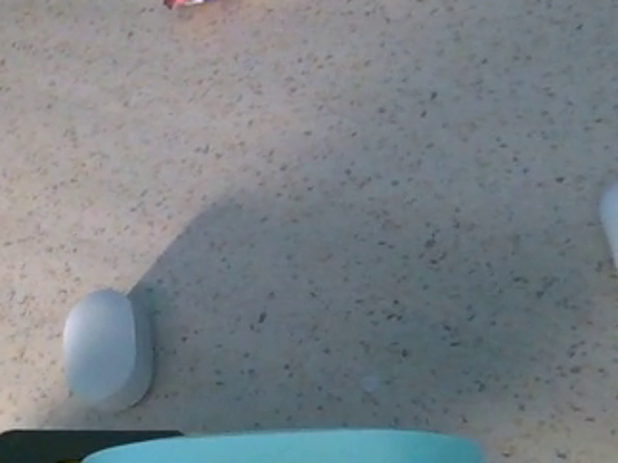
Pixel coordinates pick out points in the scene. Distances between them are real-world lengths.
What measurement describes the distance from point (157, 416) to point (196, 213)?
4.43 inches

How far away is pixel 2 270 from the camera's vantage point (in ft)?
1.397

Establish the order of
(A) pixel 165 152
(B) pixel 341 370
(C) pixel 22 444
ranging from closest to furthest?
(C) pixel 22 444 → (B) pixel 341 370 → (A) pixel 165 152

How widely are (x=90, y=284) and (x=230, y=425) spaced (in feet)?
0.400

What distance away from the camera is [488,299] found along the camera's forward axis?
0.330 meters

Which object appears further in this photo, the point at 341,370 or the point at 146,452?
the point at 341,370

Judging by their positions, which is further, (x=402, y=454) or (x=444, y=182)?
(x=444, y=182)

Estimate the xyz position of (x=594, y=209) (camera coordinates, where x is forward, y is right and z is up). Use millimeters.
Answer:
(337, 122, 8)

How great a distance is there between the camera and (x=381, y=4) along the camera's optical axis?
436 millimetres

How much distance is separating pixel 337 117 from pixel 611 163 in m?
0.135

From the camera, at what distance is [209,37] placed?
46.7cm

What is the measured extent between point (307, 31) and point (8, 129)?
0.671 ft

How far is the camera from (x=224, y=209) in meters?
0.398

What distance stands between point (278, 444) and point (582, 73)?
12.92 inches

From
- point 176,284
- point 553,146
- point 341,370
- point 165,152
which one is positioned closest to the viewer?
point 341,370

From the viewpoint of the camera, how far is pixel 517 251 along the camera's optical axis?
0.338 metres

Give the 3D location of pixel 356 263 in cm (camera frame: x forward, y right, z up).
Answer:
(35.9, 2.2, -1.6)

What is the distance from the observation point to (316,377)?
1.098 ft

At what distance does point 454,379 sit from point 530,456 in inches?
1.71

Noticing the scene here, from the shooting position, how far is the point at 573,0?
0.397 m

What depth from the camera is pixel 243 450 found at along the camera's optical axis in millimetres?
89

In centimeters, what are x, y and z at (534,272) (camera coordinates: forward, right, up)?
(33.0, 9.6, -1.8)

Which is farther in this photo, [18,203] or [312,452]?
[18,203]
